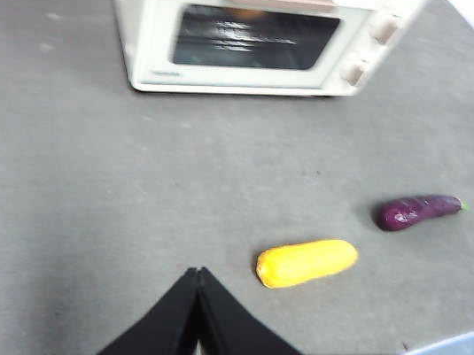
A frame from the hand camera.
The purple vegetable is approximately 33 mm in width.
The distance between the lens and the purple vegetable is 526 mm.
